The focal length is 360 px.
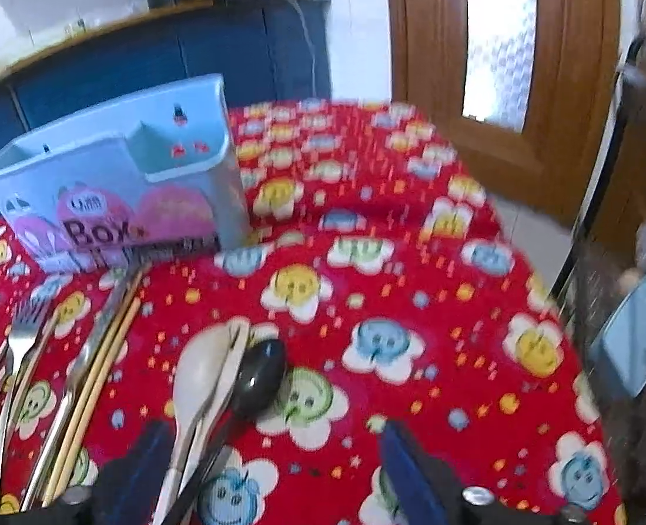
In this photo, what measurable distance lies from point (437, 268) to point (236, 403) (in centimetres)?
14.3

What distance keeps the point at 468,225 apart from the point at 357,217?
9.1cm

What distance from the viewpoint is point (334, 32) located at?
1.352m

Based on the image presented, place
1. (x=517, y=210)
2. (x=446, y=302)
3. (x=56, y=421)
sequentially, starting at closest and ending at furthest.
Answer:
(x=56, y=421)
(x=446, y=302)
(x=517, y=210)

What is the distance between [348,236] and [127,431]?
180 millimetres

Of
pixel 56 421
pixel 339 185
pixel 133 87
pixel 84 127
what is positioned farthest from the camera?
pixel 133 87

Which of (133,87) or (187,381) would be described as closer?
(187,381)

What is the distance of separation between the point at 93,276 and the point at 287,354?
169 mm

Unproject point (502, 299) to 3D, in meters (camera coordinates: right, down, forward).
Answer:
(0.109, 0.018, 0.198)

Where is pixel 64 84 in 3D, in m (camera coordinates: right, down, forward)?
(-0.552, -0.445, 0.595)

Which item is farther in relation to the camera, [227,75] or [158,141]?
[227,75]

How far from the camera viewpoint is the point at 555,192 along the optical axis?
1241mm

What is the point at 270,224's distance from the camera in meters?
0.289

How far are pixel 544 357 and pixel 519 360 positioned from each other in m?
0.017

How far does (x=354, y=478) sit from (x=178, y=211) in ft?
0.600

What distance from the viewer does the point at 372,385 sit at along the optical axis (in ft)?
0.517

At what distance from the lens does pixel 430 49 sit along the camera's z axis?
1.208 meters

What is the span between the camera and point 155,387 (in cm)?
15.9

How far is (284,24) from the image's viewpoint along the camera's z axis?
1.138m

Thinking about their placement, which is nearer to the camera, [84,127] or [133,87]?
[84,127]

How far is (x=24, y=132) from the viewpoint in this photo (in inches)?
21.72

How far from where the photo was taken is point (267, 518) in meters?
0.111

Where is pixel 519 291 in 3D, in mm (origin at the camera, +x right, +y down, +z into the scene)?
(124, 12, 203)
